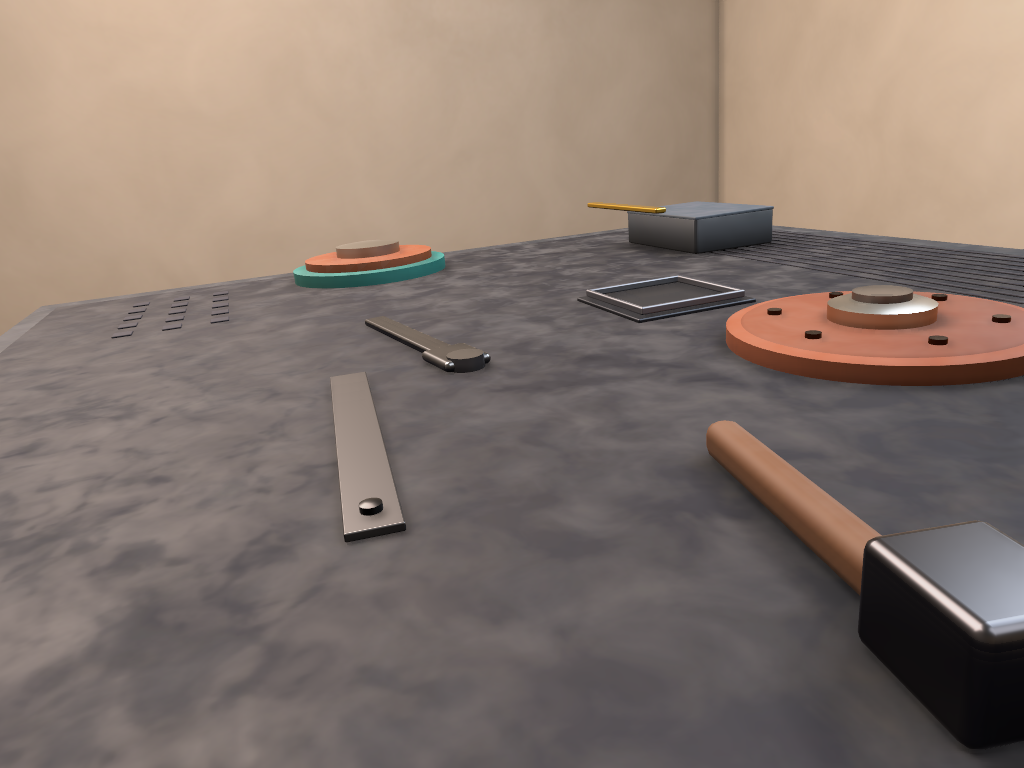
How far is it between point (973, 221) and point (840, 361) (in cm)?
178.2

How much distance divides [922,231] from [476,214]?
1.40 metres

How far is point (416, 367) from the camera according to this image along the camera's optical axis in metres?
0.63

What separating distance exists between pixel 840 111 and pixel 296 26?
1.70 metres

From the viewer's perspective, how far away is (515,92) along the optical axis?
8.229ft

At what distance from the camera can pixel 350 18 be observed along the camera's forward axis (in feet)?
7.43

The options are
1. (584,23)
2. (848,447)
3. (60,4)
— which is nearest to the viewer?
(848,447)

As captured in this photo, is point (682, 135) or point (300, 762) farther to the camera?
point (682, 135)

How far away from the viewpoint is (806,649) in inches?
9.94

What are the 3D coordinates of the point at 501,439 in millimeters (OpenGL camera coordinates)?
(-7, -35, -458)

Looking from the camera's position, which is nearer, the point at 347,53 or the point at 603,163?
the point at 347,53

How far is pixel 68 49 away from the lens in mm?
2033

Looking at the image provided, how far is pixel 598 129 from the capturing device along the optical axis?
2.65 m

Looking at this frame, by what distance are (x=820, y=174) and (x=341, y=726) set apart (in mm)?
2530

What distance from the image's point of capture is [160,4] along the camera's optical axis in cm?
208.2

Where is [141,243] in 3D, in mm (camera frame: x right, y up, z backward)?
(-1134, 430, -2223)

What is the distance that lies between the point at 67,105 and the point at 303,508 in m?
2.21

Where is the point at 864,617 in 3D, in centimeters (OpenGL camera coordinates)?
(11.9, -7.9, -24.5)

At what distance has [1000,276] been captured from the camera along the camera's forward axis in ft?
2.50

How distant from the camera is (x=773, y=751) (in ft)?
0.70

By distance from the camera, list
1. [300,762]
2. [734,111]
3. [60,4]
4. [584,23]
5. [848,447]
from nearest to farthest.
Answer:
[300,762], [848,447], [60,4], [584,23], [734,111]

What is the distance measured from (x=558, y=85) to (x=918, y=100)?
3.731 feet

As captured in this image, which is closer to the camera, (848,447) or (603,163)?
(848,447)
